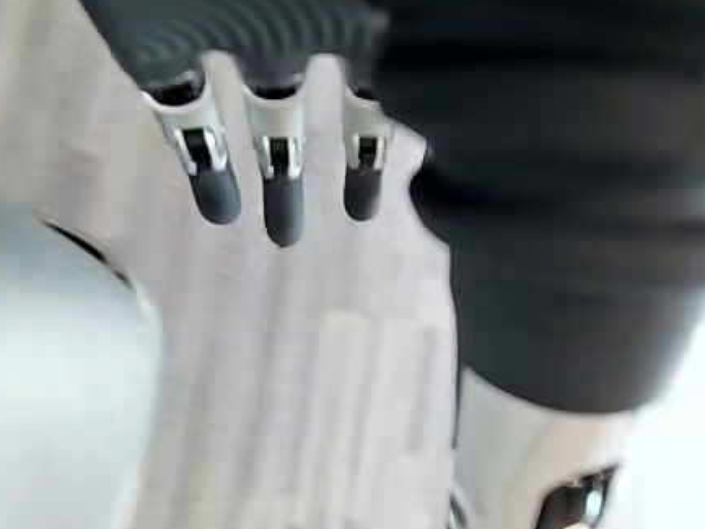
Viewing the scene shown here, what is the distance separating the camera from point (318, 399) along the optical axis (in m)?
0.71

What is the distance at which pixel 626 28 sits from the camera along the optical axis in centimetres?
5.0

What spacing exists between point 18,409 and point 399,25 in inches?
5.15

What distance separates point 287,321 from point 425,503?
416 mm

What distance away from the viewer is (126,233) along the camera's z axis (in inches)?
22.68

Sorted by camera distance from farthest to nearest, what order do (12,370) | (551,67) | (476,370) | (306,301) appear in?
(306,301)
(12,370)
(476,370)
(551,67)

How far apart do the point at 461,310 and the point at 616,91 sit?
1.33 inches

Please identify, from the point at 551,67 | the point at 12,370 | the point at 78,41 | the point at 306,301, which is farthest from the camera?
the point at 306,301

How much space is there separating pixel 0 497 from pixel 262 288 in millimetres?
557

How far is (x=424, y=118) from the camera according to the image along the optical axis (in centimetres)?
6.4

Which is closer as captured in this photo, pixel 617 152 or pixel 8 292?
pixel 617 152

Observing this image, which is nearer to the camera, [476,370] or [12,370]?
[476,370]

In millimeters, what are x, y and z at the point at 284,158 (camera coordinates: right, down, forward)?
(-24, -36, 175)

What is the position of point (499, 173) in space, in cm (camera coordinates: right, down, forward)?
(1.7, -1.1, 6.1)

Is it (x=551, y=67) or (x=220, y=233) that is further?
(x=220, y=233)

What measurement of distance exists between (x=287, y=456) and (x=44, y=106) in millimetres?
522

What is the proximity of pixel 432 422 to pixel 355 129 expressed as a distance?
75.4 centimetres

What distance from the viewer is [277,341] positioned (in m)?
0.68

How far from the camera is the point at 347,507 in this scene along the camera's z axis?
2.411 feet

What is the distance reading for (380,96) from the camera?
0.224 feet

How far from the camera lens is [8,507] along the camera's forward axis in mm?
123

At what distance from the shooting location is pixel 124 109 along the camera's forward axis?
588 millimetres

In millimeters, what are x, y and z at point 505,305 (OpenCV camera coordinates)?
(21, 6, 67)
